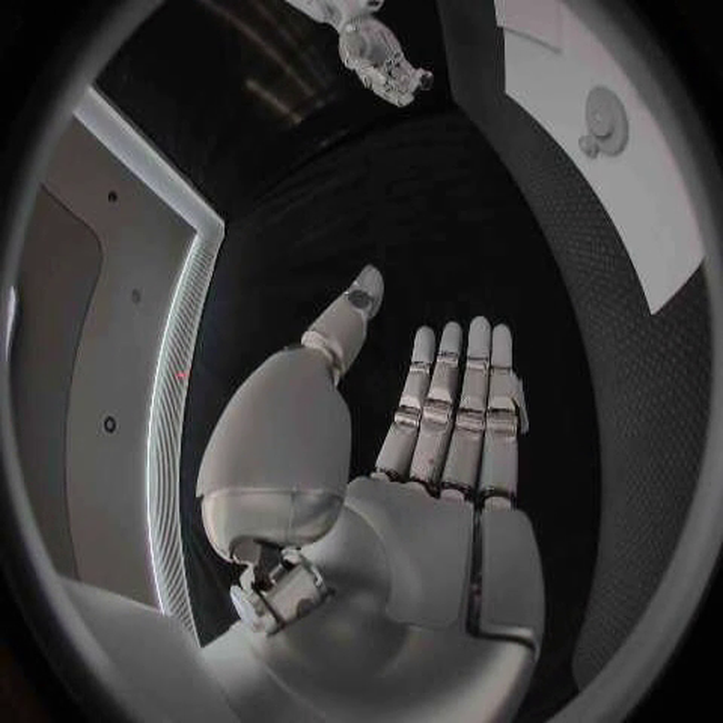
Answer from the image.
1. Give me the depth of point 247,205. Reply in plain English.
Depth: 140.0 cm.
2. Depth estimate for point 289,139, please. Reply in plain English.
Roughly 105.7 cm.
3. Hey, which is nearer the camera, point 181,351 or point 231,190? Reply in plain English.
Going with point 181,351.
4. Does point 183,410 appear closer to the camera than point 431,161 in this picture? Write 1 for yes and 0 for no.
0
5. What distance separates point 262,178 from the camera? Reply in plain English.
The camera is 124.9 cm from point 262,178.
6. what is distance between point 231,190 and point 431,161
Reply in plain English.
Just about 151.1 cm.
